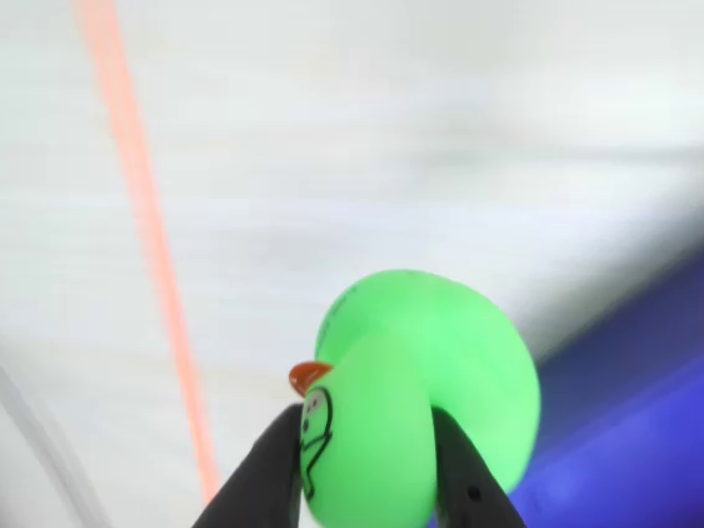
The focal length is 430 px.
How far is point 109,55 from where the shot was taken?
22.5 cm

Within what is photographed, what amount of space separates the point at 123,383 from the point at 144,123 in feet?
0.517

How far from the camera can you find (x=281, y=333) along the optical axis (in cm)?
22.7

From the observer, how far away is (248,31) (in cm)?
20.1

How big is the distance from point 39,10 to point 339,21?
17.2 cm

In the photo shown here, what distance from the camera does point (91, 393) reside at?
0.899 ft

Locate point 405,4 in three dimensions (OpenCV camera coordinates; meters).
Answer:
(0.021, -0.104, 0.182)

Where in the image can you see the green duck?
(414, 409)

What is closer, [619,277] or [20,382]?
[619,277]

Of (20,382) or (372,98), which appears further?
(20,382)

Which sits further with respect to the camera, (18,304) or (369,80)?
(18,304)

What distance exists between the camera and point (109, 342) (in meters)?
0.265

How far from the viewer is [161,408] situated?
0.849 feet

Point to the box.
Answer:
[669, 446]

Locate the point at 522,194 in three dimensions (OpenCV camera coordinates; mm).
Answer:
(70, -29, 186)

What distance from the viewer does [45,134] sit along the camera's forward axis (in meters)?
0.244

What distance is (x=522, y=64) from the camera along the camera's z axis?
0.583ft

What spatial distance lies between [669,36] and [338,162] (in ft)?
0.430

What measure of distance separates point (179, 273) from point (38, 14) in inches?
6.20
